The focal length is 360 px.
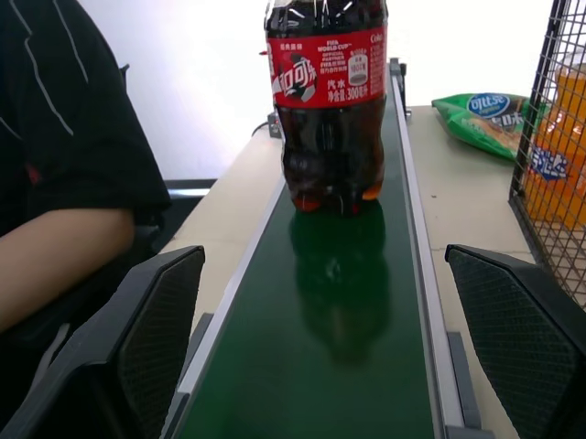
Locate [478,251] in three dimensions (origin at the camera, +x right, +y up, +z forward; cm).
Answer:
(4.6, -0.8, 8.9)

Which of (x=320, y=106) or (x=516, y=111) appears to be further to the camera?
(x=516, y=111)

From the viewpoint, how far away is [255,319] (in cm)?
15.4

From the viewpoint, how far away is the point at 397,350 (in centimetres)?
13.3

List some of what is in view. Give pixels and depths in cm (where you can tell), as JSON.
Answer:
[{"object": "dark green conveyor", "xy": [338, 357]}, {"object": "bottle", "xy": [329, 101], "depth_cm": 17.7}]

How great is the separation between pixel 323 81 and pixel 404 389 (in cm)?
13.6

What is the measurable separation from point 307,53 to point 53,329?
39.3cm

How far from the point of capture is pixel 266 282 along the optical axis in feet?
0.57

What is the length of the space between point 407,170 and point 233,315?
0.528 ft

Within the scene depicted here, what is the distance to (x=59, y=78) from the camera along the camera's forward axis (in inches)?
15.28

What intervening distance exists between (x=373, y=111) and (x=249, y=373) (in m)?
0.14

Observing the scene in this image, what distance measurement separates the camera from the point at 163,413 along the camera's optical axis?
2.76 inches

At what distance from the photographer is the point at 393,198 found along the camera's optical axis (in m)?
0.22

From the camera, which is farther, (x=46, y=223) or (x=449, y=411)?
(x=46, y=223)

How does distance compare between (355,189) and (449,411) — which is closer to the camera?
(449,411)

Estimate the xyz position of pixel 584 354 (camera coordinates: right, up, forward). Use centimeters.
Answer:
(4.5, -2.1, 5.5)

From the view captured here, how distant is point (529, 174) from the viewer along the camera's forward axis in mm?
296

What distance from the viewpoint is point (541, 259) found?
260mm
